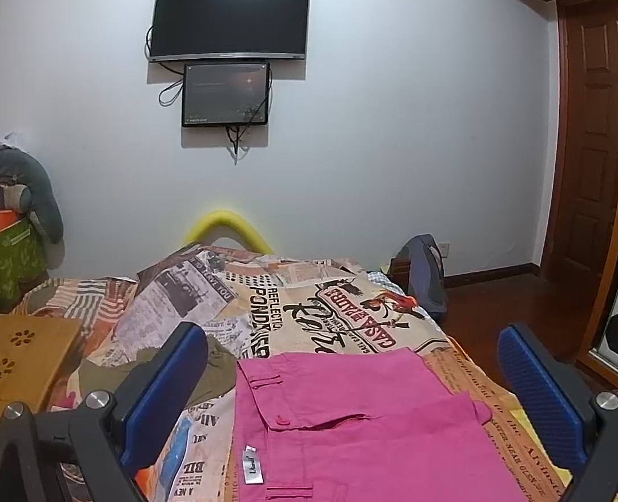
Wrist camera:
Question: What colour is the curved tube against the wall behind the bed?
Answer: The curved tube is yellow.

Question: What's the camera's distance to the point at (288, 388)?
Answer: 0.49 m.

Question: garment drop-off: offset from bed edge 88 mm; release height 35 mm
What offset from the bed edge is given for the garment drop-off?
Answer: The offset given is 88 mm.

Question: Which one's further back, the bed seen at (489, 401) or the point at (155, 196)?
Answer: The point at (155, 196).

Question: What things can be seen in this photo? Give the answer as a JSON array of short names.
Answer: ["gripper fingers", "bed", "patterned bedsheet", "folded garment", "wall-mounted screen", "smaller dark panel", "cables", "curved tube", "backpack", "door", "wall", "floor"]

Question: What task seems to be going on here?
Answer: The gripper seems to be folding or handling clothing laid on a bed.

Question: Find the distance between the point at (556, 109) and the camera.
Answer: 1.82 m.

